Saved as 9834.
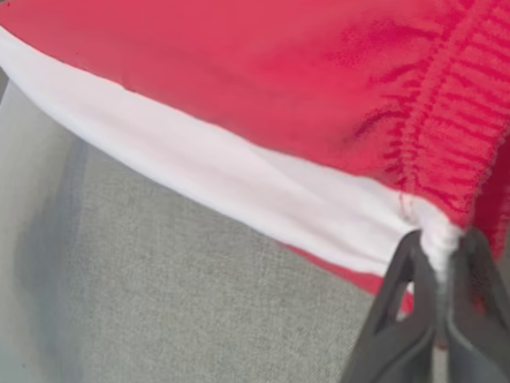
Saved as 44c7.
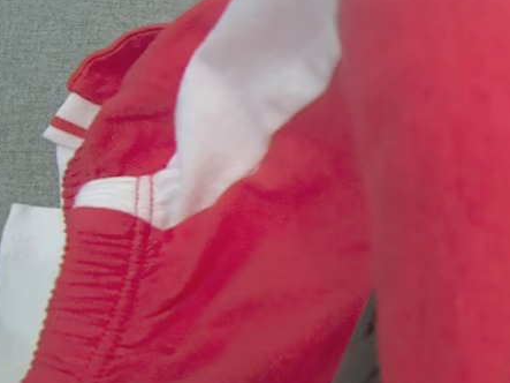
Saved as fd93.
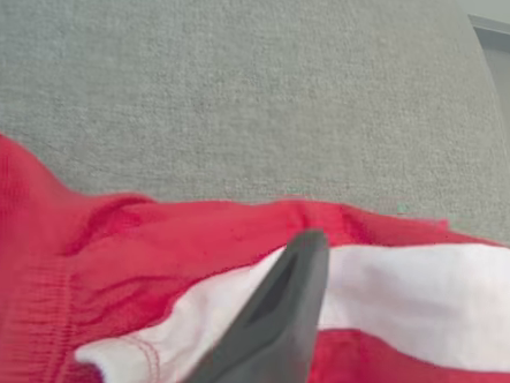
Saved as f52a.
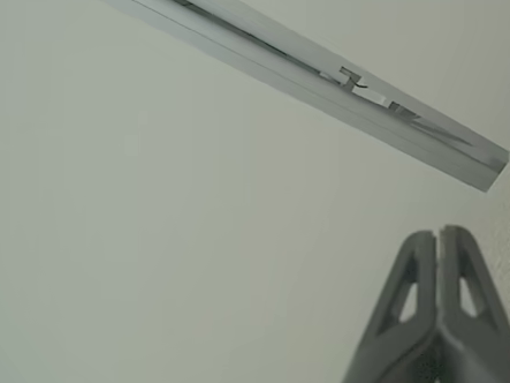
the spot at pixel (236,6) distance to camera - 29.5 in
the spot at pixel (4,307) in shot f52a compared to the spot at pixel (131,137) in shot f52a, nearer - The spot at pixel (131,137) in shot f52a
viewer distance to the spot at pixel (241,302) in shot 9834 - 8.9 in
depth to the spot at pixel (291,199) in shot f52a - 33.4 in
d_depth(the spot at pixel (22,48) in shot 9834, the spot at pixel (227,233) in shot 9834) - 2.2 in
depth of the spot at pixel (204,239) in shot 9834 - 10.0 in
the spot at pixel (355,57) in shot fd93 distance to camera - 13.0 in
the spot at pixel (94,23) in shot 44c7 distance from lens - 11.1 in
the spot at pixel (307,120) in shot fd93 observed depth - 11.9 in
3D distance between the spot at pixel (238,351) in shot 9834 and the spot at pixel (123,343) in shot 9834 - 3.6 in
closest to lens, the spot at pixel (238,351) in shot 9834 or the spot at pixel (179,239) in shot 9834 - The spot at pixel (238,351) in shot 9834
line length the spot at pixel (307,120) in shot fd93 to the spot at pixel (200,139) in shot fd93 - 2.1 in
